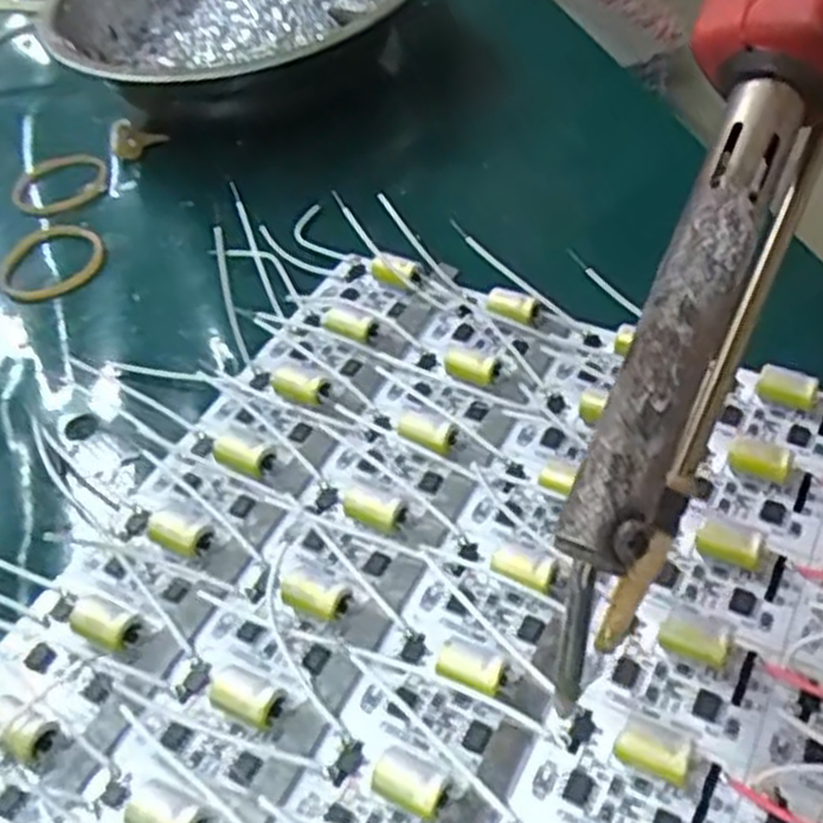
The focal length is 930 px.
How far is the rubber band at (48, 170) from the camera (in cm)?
31.3
